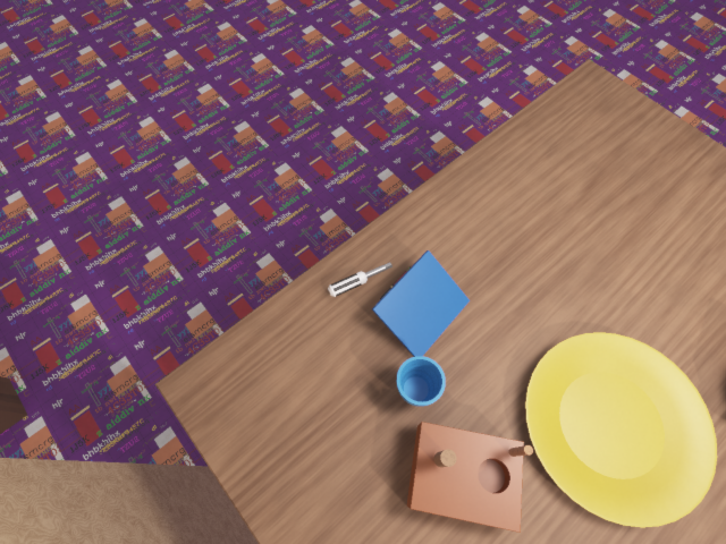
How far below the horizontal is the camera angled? 65°
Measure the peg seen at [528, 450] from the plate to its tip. 5 centimeters
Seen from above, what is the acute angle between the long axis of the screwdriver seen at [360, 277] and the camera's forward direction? 65°
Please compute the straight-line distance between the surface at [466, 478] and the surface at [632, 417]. 21 centimeters
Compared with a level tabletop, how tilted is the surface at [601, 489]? 23°
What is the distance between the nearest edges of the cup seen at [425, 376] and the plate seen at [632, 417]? 10 centimeters
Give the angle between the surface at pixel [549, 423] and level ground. 23°
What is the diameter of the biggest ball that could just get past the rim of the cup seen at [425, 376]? 4 centimeters
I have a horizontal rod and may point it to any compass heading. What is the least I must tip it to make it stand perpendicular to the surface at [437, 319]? 59°
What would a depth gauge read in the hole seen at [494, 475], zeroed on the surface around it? 2 centimeters
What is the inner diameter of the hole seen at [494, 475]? 3 centimeters
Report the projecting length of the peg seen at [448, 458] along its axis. 5 centimeters
